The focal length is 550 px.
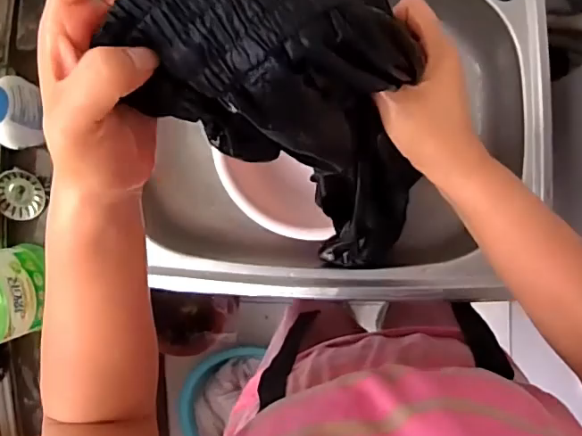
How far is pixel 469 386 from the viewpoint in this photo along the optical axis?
0.330 m

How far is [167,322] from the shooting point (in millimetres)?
1288

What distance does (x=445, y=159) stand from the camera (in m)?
0.334

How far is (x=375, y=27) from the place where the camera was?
0.237 m

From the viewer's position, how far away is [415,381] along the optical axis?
33.4 cm

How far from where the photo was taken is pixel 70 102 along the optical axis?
8.13 inches

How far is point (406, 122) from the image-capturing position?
1.073 feet
